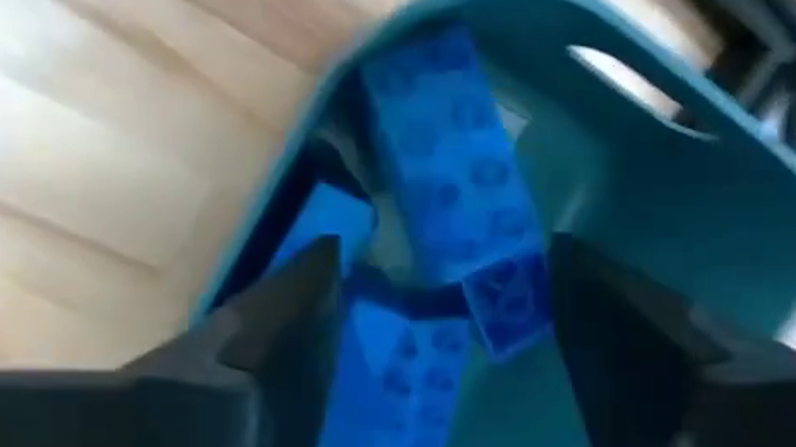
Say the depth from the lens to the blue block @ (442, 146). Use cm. 13.3
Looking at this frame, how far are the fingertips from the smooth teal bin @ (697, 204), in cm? 9.9
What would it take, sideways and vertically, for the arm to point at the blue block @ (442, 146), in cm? 0.3 right and 1.3 up
